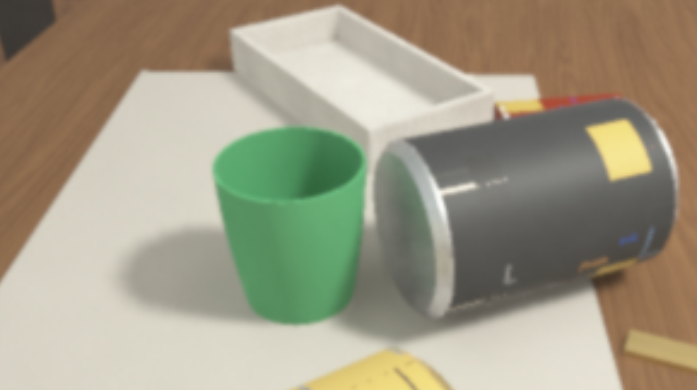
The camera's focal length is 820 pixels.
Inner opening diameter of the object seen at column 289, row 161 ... 5.7 centimetres
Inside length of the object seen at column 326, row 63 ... 16.1 centimetres
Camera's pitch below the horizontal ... 32°
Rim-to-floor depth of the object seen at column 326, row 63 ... 2.3 centimetres
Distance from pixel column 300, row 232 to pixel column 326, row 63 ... 27.1 centimetres
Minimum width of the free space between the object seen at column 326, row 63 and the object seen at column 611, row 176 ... 6.8 centimetres
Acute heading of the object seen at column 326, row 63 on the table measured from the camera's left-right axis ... 59°
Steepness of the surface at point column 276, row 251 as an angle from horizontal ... 85°
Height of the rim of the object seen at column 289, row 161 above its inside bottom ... 6.2 centimetres
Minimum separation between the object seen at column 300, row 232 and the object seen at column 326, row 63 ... 7.4 centimetres
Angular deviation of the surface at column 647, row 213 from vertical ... 13°
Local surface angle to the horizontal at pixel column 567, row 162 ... 34°
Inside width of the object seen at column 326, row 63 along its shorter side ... 7.6 centimetres
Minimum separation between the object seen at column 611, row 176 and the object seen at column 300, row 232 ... 0.8 centimetres
